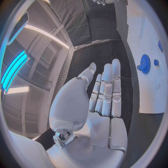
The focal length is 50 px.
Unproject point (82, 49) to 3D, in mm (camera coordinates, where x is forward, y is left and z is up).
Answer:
(1168, 71, 771)

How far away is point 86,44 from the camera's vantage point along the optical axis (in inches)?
44.79

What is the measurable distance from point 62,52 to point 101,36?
164.9cm

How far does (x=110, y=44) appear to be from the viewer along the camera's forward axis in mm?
808

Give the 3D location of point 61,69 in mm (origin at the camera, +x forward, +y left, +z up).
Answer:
(1374, 724, 385)

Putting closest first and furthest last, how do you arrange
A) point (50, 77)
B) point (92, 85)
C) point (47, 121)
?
point (92, 85) → point (47, 121) → point (50, 77)

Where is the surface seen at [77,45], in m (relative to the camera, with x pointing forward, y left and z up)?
(1.155, 0.209, 0.876)

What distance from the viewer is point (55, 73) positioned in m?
1.49

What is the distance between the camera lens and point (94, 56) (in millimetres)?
920

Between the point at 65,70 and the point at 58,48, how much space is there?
1.22 meters

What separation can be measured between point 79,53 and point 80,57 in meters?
0.16

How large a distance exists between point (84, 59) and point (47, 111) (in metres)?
1.73

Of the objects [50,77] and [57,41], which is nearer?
[57,41]

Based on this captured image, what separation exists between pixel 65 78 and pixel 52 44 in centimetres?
139.0

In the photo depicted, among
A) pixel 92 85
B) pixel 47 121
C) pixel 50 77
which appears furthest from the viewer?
pixel 50 77

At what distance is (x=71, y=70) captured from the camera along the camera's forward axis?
3.693ft

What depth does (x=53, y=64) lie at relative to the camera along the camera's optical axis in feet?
5.12

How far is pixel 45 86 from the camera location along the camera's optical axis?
1396 mm

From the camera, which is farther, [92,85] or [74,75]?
[74,75]

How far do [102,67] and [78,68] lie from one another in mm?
517

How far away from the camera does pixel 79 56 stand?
43.91 inches

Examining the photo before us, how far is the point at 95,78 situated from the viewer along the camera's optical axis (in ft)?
2.55

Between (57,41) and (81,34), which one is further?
(57,41)
